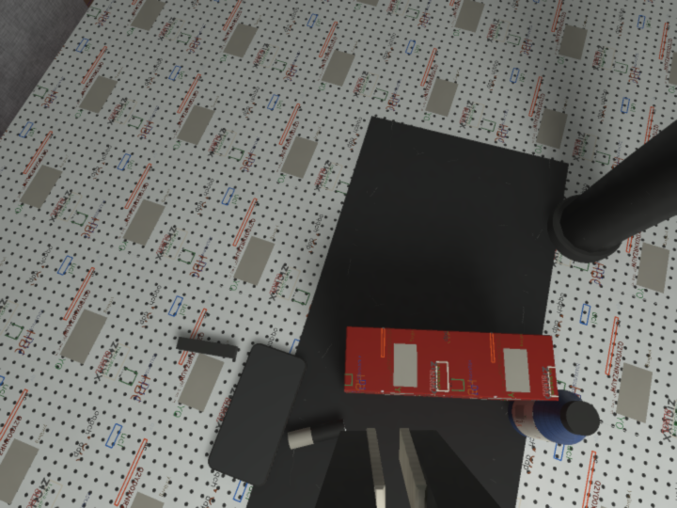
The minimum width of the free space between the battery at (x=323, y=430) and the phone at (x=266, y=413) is 0.005 m.
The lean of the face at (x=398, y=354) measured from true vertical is 90°.
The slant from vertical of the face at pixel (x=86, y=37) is 90°.
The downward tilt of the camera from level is 72°.
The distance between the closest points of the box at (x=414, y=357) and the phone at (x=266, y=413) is 0.047 m.
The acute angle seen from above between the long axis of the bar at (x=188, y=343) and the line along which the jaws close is 10°.
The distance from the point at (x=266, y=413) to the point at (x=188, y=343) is 0.127 m.
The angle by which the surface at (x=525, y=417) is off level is 90°.
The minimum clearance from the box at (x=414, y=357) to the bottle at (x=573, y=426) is 0.006 m.
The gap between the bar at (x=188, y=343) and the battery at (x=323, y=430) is 0.108 m.
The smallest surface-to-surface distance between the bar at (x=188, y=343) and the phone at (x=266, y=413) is 0.015 m.
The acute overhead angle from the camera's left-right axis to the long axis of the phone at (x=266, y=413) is 71°.
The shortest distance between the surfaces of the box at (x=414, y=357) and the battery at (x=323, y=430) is 0.029 m.
